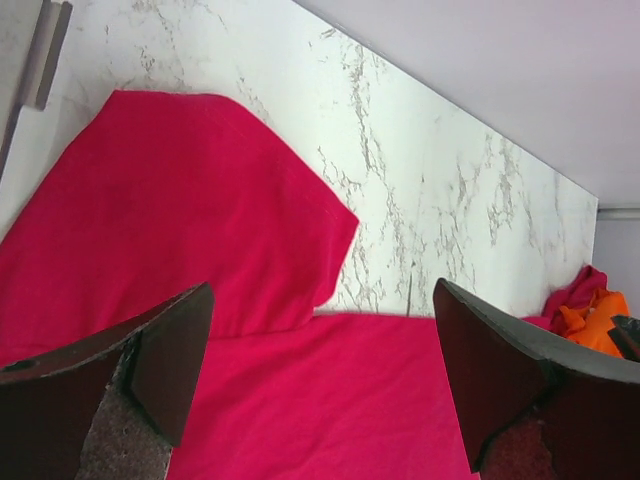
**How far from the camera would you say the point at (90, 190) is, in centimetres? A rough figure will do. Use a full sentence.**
From where the picture was taken, the point at (90, 190) is about 21 cm away.

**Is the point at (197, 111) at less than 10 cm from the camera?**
No.

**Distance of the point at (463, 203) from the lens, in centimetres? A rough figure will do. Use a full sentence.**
The point at (463, 203) lies at roughly 43 cm from the camera.

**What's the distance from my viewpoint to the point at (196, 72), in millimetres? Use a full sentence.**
From the lens, the point at (196, 72) is about 241 mm away.

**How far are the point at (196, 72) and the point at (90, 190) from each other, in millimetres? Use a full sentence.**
Between the point at (196, 72) and the point at (90, 190), the distance is 96 mm.

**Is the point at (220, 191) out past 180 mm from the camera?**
Yes.

